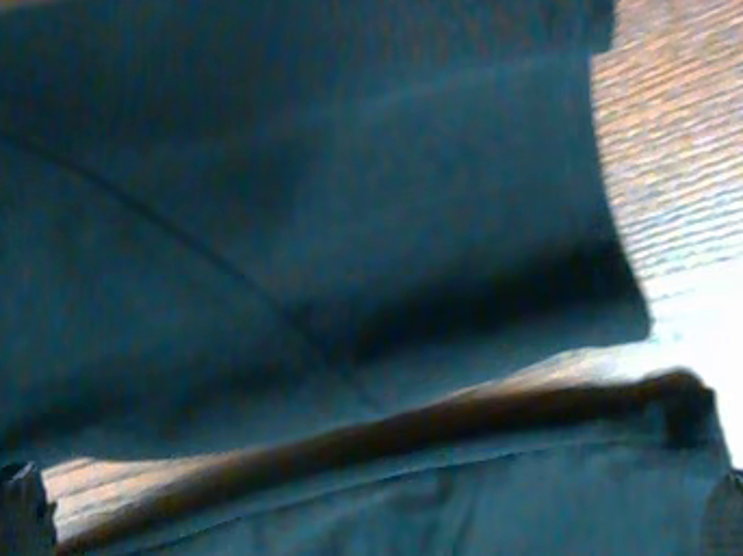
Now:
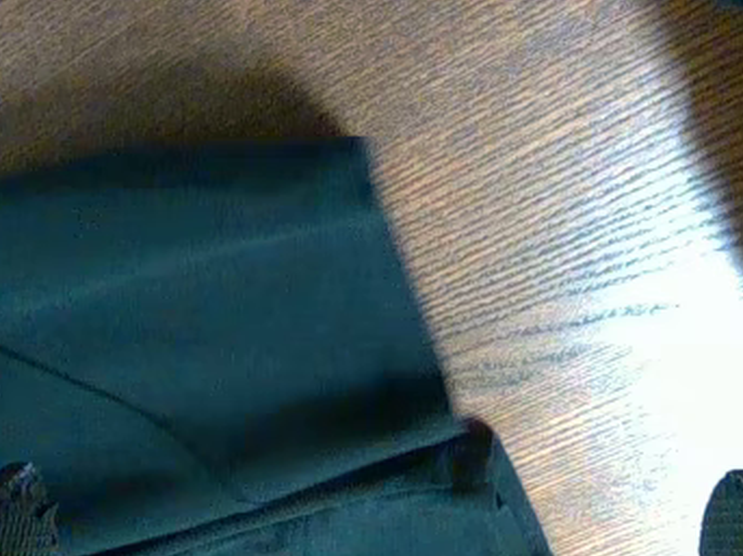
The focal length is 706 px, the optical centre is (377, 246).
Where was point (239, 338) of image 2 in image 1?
[433, 244]
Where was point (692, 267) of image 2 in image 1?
out of view
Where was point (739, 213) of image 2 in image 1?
out of view
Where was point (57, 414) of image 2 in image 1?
[212, 310]
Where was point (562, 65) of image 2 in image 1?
out of view
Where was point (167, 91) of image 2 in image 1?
out of view
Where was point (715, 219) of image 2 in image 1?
out of view
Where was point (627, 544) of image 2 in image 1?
out of view
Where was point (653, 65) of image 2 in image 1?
out of view
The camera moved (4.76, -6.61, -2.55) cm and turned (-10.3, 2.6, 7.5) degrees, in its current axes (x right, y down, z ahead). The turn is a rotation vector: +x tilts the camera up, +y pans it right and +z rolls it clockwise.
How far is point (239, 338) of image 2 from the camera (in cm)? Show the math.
Same point in image 1: (433, 244)
Lens distortion: small
With the camera's turn undone = (433, 244) rotated by (10.3, -2.6, -7.5) degrees = (392, 111)
Parallax in y = 111 - 338 = -227 px
Pixels from centre = 111 - 246 = -135 px
Depth = (focal length * move down - pixels from centre * move ahead) / parallax = (706 * (-6.61) - (-135) * (-2.55)) / (-227) = (-4666.66 - 344.25) / (-227) = -5010.91 / (-227) = 22.1 cm
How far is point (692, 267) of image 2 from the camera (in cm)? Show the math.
Same point in image 1: out of view, so can't triangulate
Estimated depth: about 21.0 cm
